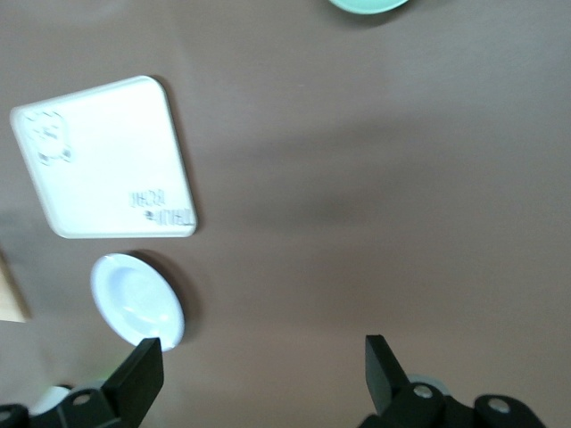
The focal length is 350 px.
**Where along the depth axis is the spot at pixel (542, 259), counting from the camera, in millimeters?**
Approximately 409 millimeters

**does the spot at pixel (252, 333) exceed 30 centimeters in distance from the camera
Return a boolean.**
True

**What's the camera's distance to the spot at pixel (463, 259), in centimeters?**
Approximately 44.4 centimeters

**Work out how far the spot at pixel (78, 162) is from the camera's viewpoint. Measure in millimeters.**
Approximately 648 millimeters

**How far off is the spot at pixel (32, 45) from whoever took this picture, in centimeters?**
Approximately 60.1 centimeters

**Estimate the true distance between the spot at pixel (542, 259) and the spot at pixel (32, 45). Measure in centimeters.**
Approximately 85.3 centimeters

